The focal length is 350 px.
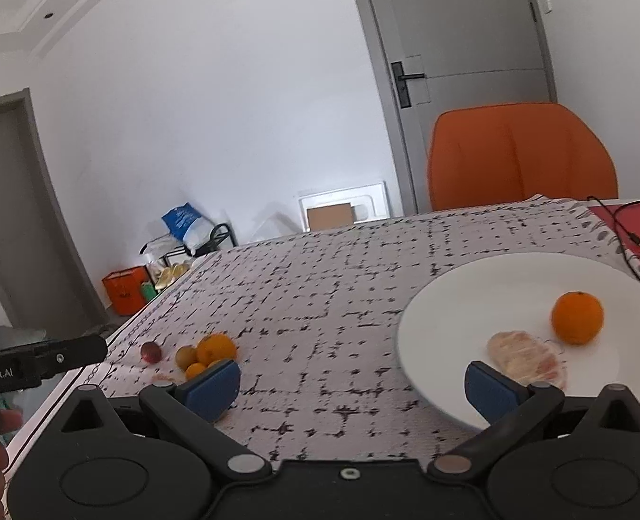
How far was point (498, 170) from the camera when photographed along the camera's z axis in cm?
71.1

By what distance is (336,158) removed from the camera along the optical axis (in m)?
1.756

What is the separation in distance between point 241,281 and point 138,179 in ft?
6.661

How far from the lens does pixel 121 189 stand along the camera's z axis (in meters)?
2.159

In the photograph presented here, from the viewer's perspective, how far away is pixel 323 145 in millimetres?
1743

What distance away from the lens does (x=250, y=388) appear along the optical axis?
28.3cm

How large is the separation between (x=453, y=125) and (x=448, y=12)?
108.1 centimetres

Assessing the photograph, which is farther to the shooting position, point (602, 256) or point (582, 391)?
point (602, 256)

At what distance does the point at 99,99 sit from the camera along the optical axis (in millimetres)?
1893

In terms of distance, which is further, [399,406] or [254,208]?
[254,208]

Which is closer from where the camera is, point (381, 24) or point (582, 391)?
point (582, 391)

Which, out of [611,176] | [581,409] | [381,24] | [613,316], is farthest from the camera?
[381,24]

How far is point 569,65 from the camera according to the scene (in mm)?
1065

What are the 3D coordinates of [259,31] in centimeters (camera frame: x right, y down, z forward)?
(-33.9, -119.5, 154.3)

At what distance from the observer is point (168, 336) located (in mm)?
398

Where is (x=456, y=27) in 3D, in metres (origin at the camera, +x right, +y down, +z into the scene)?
(0.612, -1.120, 1.310)

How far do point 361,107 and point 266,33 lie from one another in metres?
0.654

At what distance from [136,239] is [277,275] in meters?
2.241

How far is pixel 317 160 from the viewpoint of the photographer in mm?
1785

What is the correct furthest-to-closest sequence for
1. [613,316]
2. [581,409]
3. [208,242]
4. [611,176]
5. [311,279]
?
[208,242] > [611,176] > [311,279] > [613,316] > [581,409]

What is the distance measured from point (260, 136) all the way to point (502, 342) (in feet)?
5.904

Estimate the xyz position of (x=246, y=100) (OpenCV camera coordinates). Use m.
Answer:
(-0.404, -0.855, 1.730)

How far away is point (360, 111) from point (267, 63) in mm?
554
